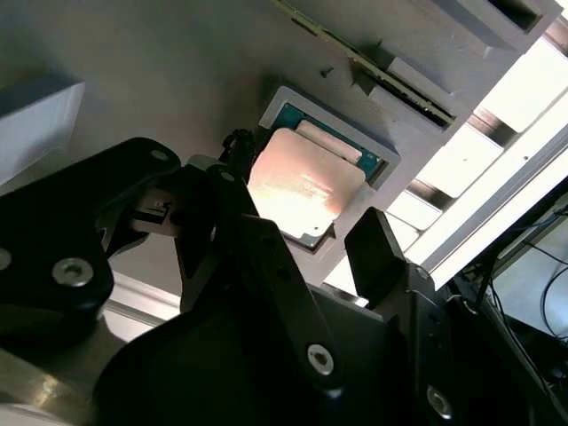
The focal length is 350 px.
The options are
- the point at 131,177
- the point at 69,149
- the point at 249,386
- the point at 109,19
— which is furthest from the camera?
the point at 69,149

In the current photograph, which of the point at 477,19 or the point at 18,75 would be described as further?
the point at 18,75

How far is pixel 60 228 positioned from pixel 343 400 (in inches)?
2.52

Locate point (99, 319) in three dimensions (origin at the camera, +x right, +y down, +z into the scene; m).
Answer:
(-0.035, 0.021, 0.066)

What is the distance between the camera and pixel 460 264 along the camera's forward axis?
196mm

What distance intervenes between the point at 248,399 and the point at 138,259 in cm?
14.5

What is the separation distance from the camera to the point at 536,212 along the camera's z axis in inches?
37.14

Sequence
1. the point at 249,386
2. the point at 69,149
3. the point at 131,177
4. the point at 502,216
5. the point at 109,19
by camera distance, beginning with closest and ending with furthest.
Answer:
1. the point at 249,386
2. the point at 131,177
3. the point at 109,19
4. the point at 69,149
5. the point at 502,216

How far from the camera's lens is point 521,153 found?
0.160m

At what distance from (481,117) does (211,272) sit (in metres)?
0.133

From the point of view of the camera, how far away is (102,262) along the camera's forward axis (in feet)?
0.222

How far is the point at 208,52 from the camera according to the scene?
132 millimetres

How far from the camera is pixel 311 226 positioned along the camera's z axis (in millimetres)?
157

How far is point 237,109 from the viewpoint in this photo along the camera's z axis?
144 millimetres

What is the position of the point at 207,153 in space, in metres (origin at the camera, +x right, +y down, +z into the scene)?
(-0.033, -0.025, 0.154)

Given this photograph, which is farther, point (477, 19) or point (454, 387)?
point (477, 19)

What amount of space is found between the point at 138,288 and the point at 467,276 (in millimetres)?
1310

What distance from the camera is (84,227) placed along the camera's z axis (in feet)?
0.238

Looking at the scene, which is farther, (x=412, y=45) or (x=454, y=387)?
(x=412, y=45)

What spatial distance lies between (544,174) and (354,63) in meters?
0.109

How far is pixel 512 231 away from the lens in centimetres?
97.5

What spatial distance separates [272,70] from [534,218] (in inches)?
40.93

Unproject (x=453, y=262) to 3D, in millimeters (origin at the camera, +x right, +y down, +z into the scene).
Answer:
(95, 29, 195)
